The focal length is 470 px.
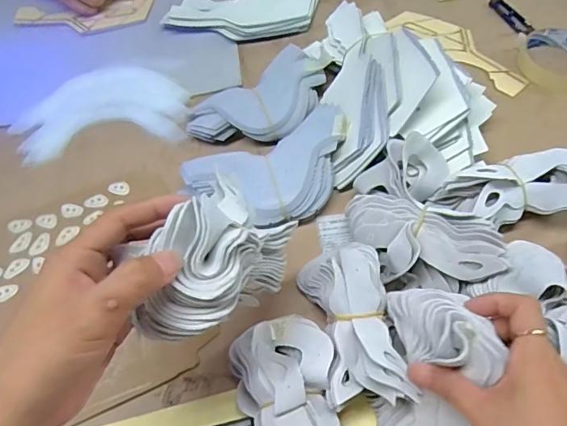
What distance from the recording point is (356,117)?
1.561 feet

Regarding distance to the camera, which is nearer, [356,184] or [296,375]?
[296,375]

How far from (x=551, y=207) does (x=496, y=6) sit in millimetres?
341

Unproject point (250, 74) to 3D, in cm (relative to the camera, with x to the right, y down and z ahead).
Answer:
(-4.2, -17.9, 60.0)

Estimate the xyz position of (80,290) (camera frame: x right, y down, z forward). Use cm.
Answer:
(-10.1, 3.9, 23.4)

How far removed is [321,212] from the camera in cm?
47.8

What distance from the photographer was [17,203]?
1.689 ft

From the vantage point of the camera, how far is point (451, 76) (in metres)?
0.469

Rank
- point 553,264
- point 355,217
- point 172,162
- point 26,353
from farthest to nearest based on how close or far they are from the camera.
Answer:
point 172,162, point 355,217, point 553,264, point 26,353

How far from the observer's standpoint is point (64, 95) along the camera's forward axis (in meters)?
0.582

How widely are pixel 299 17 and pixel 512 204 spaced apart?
38.2cm

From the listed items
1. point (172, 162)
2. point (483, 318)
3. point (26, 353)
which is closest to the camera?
point (26, 353)

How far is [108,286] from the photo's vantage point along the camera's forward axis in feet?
0.744

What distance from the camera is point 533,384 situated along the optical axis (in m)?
0.270

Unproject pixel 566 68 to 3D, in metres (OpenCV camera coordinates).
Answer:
(0.339, -0.173, 0.548)

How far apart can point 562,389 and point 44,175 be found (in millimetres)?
529

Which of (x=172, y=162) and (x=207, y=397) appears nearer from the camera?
(x=207, y=397)

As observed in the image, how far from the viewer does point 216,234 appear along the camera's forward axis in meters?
0.262

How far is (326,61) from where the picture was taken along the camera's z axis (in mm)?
552

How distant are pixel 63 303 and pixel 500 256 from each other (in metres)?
0.320

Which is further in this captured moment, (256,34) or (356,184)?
(256,34)

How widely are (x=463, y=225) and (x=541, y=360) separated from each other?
14.2cm

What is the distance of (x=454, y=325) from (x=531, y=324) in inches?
1.78
